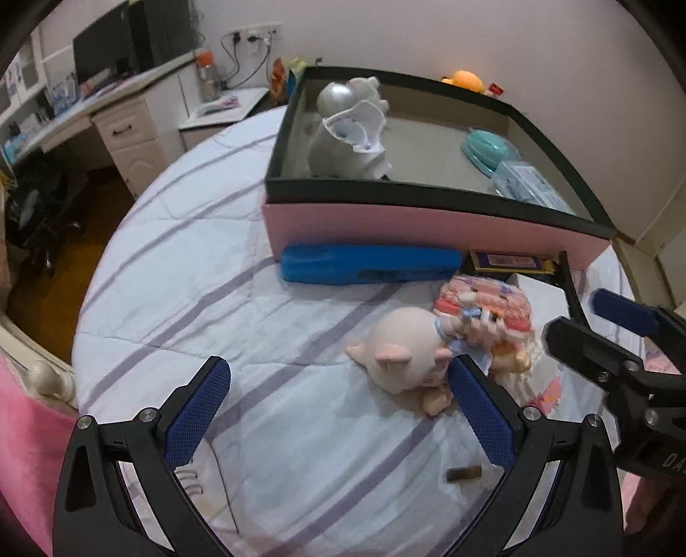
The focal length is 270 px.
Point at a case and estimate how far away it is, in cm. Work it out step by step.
Pixel: (369, 264)
Edge pixels: (371, 244), (371, 283)
Size in the image = 283 - 244 = 39 px
Real size ~ 2.2 cm
Depth = focal length * real size / size in the image = 270 * 2.2 / 39 = 15.2 cm
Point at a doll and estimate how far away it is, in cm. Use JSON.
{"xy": [403, 356], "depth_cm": 9.6}
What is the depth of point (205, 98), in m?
0.904
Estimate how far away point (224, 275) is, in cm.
14.7
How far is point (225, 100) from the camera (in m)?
0.861
